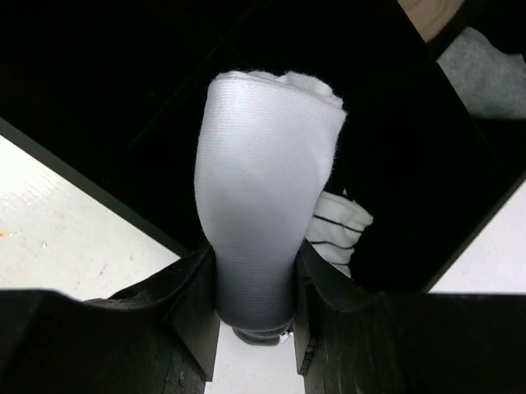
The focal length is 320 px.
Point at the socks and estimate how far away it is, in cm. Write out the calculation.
Position in the image: (267, 188)
Endpoints: (194, 184), (311, 216)
Size in pixels = sqrt((311 - 194)^2 + (216 - 184)^2) = 121 px
True size ≈ 4.3 cm
Distance from the camera = focal length * true size / size in pixels = 320 * 4.3 / 121 = 11.4 cm
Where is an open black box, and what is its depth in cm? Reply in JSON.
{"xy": [90, 98], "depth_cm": 17.3}
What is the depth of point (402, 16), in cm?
16.4
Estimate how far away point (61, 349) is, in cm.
3.0
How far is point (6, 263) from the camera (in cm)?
18.6
